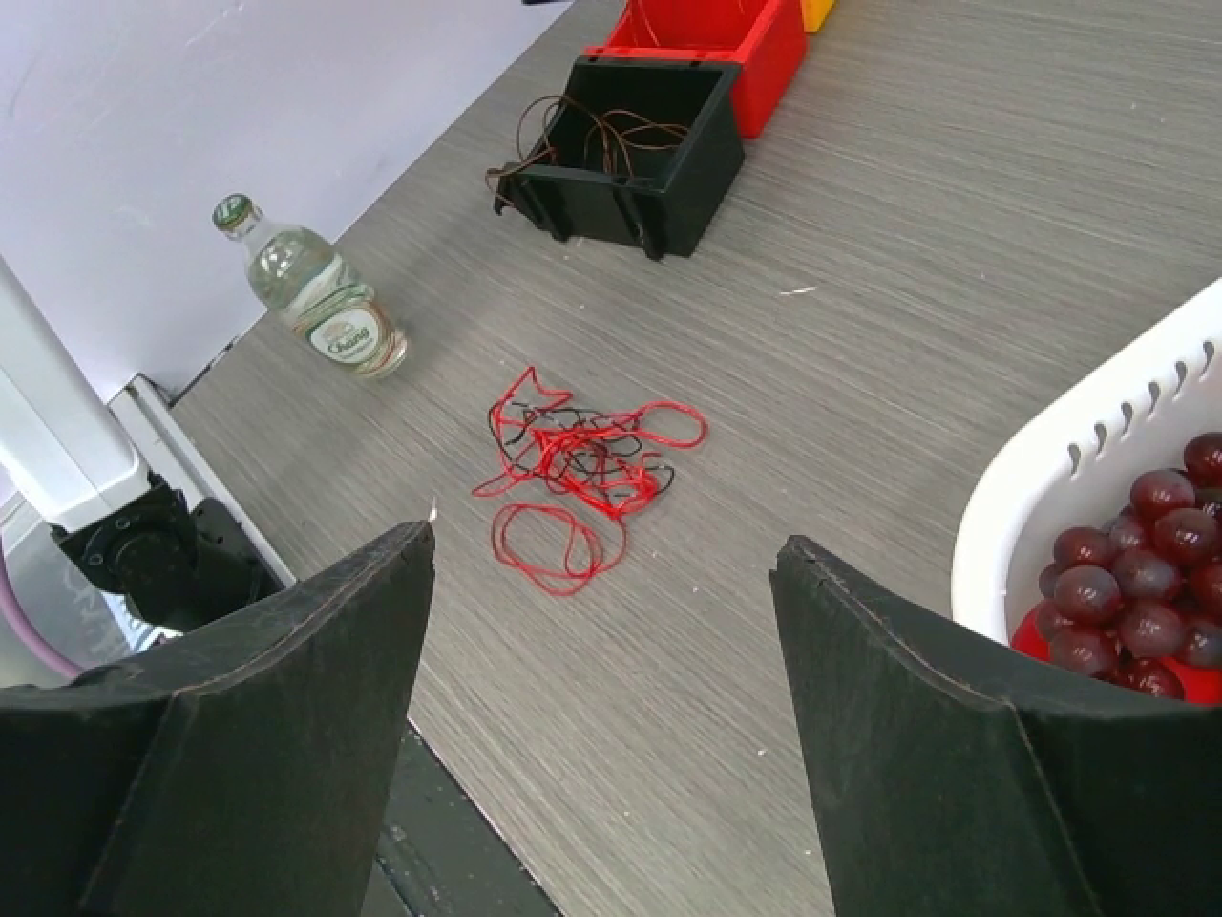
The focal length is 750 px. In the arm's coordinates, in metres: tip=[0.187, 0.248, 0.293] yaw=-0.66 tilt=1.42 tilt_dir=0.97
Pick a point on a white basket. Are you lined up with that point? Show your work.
White basket: at (1121, 425)
Going straight down, the gripper lands at: (802, 758)
Error right in the image ≈ 0.141 m
Error up in the image ≈ 0.081 m
Image right, in the arm's axes = (cos(yaw), sin(yaw)) = (cos(-0.66), sin(-0.66)) = (0.790, -0.613)
Image up, in the arm's axes = (-sin(yaw), cos(yaw)) = (0.613, 0.790)
Move = error right × image right + error up × image up = 0.141 × (0.790, -0.613) + 0.081 × (0.613, 0.790) = (0.161, -0.022) m
Goal = tip + move = (0.187, 0.248) + (0.161, -0.022) = (0.348, 0.226) m
Length of the move = √(0.161² + (-0.022)²) = 0.162 m
Lined up (within 0.02 m)? 0.162 ≥ 0.02, so no
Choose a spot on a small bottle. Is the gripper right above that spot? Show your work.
Small bottle: at (298, 276)
Going straight down, the gripper lands at: (802, 758)
Error right in the image ≈ -0.284 m
Error up in the image ≈ 0.307 m
Image right, in the arm's axes = (cos(yaw), sin(yaw)) = (cos(-0.66), sin(-0.66)) = (0.790, -0.613)
Image up, in the arm's axes = (-sin(yaw), cos(yaw)) = (0.613, 0.790)
Move = error right × image right + error up × image up = -0.284 × (0.790, -0.613) + 0.307 × (0.613, 0.790) = (-0.036, 0.417) m
Goal = tip + move = (0.187, 0.248) + (-0.036, 0.417) = (0.151, 0.665) m
Length of the move = √((-0.036)² + 0.417²) = 0.419 m
Lined up (within 0.02 m)? 0.419 ≥ 0.02, so no
